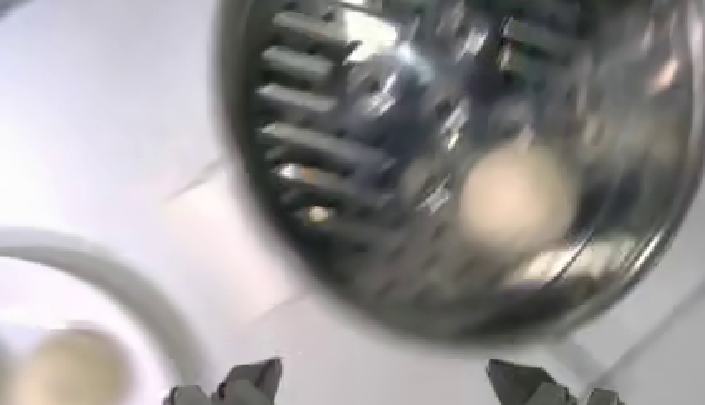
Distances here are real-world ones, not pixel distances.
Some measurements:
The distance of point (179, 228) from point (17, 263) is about 12.8 centimeters.
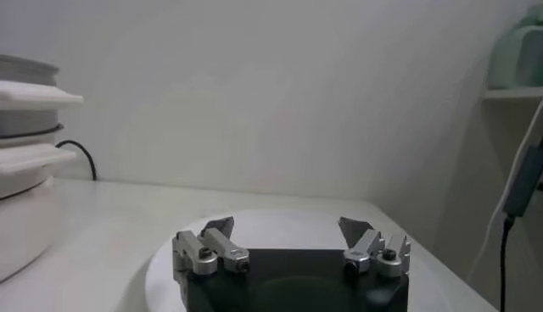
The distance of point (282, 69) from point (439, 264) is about 44.5 centimeters.
